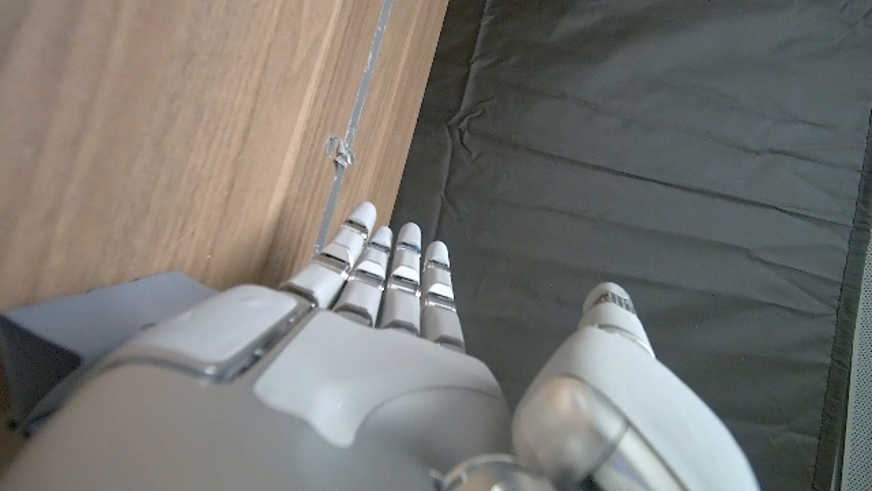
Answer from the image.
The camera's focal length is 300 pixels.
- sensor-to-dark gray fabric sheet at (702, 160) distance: 22.3 in
